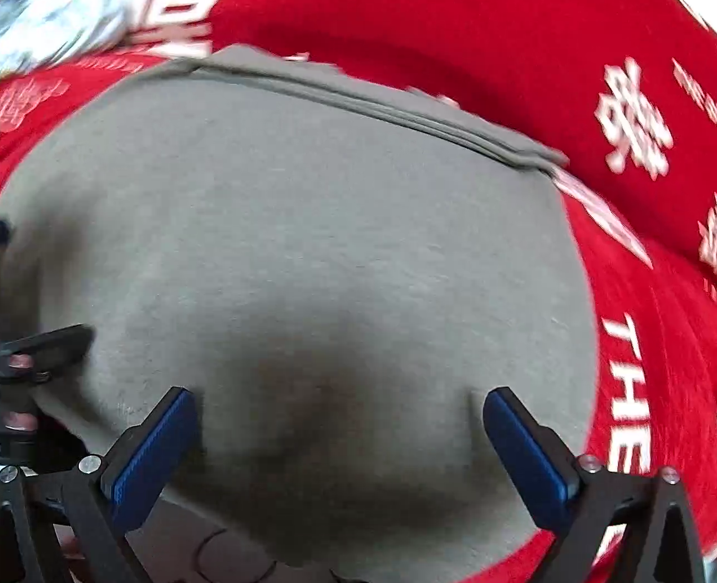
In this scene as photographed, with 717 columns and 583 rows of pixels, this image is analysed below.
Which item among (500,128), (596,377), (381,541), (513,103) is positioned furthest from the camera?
(513,103)

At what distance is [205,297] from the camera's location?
123 millimetres

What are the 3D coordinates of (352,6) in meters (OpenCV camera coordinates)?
(-0.001, -0.421, 0.376)

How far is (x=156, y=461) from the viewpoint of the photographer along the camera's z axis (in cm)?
7.1

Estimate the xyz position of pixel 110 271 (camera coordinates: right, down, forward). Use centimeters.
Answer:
(-11.0, -0.9, 12.2)

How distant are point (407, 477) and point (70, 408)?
0.13 metres

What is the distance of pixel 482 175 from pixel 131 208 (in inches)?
9.33

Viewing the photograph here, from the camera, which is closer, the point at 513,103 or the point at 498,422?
the point at 498,422

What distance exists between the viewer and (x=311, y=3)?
0.38 meters

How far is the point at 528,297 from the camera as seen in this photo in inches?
6.39

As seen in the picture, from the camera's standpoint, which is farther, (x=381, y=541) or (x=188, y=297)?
(x=188, y=297)

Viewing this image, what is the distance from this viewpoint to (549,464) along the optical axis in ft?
0.22

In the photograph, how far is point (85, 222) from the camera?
13.3 cm

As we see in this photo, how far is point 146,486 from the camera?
0.207ft

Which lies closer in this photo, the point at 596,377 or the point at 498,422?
the point at 498,422

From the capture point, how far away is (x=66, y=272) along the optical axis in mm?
117

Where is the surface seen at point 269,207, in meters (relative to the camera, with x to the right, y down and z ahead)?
(-0.043, -0.041, 0.160)

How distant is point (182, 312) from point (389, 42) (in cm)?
48.3

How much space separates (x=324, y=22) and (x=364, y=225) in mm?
445

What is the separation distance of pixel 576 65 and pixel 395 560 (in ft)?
1.98

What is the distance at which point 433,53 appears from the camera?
15.58 inches

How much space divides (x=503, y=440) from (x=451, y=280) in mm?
82

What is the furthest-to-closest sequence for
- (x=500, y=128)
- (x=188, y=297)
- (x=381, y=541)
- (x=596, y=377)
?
(x=500, y=128) > (x=596, y=377) > (x=188, y=297) > (x=381, y=541)
